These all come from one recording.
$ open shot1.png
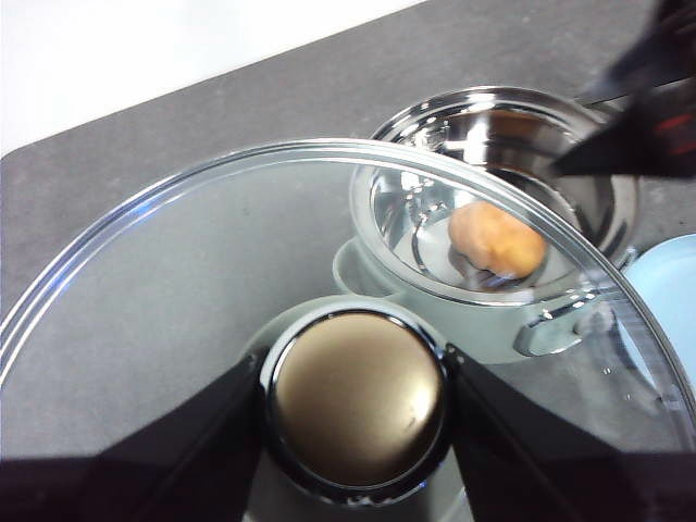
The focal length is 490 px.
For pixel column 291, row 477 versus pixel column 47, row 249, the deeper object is pixel column 47, row 249.
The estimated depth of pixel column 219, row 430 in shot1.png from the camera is 0.089 m.
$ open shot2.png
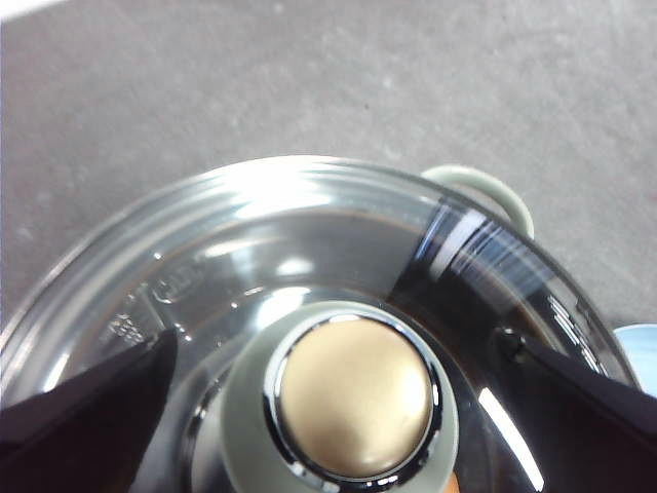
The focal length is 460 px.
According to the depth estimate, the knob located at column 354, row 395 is 0.119 m from the camera.
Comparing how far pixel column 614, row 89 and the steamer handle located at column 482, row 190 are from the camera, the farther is pixel column 614, row 89.
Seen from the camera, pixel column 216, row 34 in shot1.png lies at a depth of 0.740 m.
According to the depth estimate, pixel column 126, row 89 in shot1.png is 0.758 m from the camera.
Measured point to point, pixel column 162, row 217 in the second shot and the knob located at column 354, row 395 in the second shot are 0.125 m apart.
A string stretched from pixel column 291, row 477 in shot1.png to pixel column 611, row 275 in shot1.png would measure 0.124 m.
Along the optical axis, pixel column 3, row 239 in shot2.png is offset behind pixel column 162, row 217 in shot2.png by 0.131 m.
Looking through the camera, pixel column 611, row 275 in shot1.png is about 0.165 m away.
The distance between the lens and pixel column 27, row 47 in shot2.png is 0.422 m.
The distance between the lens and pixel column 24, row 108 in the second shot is 0.388 m.
